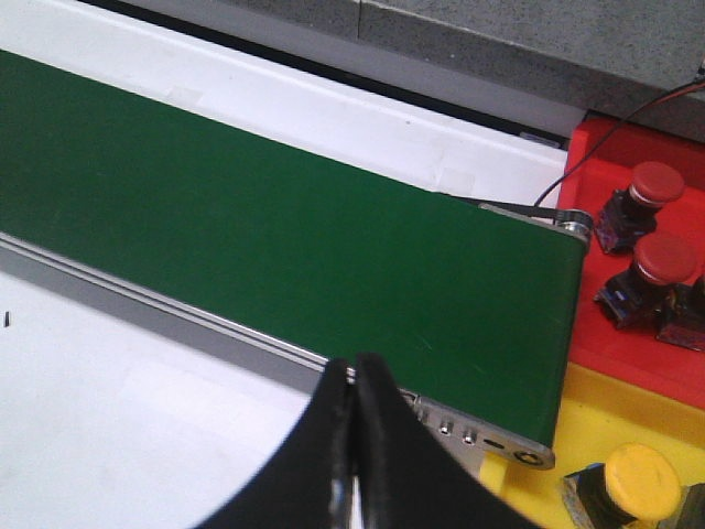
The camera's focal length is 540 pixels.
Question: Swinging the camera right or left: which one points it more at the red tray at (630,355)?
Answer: Right

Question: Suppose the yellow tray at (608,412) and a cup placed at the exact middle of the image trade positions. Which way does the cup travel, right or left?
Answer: Right

